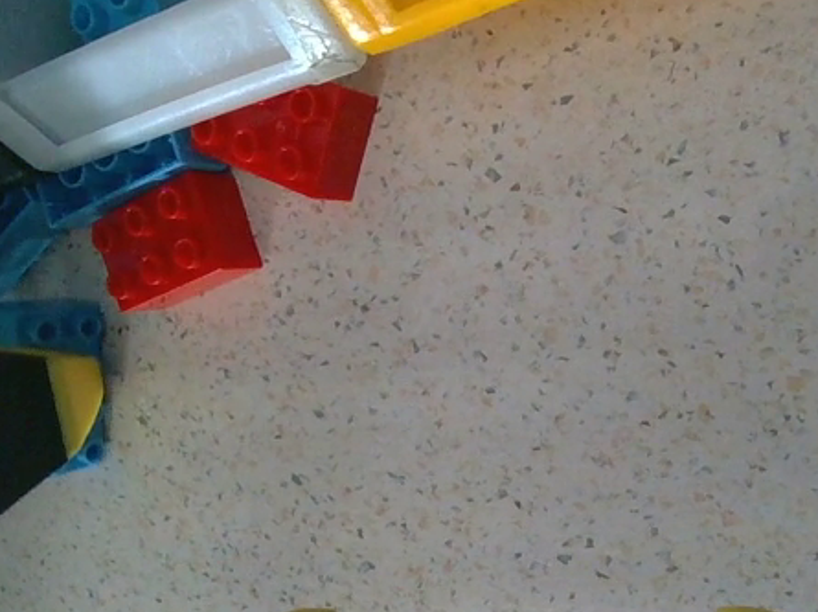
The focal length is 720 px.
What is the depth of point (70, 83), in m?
0.197
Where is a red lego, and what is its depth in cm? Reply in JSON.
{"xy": [177, 241], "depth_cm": 22.2}
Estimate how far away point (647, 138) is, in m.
0.185
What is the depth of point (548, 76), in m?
0.192
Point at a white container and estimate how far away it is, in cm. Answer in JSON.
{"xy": [256, 37], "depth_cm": 17.7}
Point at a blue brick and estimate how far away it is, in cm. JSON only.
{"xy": [79, 195], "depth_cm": 23.4}
